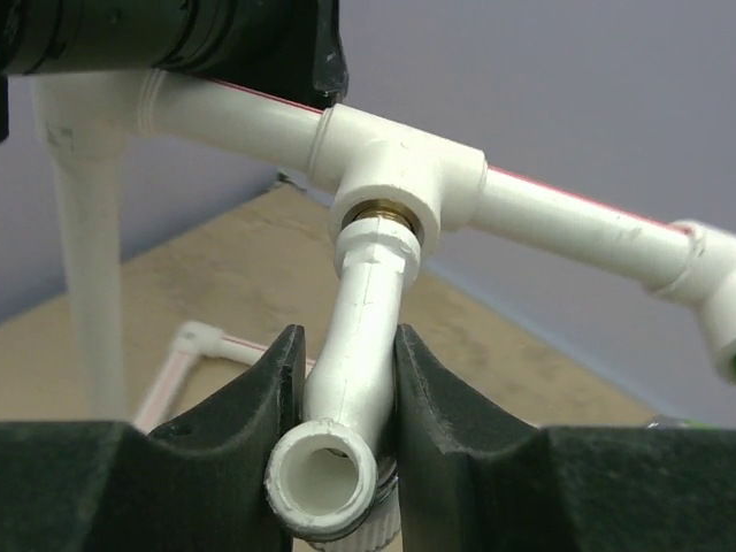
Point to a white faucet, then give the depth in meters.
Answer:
[361, 335], 0.127 meters

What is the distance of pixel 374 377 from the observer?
0.392 ft

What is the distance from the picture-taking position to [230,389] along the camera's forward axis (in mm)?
95

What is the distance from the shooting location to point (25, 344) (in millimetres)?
519

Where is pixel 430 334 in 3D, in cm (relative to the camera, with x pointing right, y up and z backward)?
(8.4, -7.9, -67.9)

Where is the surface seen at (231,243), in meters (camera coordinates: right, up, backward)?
(-0.198, 0.047, -0.719)

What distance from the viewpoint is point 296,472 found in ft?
0.300

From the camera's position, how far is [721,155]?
0.548m

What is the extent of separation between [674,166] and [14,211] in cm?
71.0

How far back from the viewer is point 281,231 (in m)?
0.768

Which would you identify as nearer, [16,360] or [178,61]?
[178,61]

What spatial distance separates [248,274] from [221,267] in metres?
0.039

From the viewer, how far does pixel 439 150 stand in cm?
18.3

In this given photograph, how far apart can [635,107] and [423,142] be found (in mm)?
499

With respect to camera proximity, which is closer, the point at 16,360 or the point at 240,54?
the point at 240,54

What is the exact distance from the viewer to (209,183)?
71.8 cm

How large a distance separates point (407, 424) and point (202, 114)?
0.146 m

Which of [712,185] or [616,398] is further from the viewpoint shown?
[616,398]
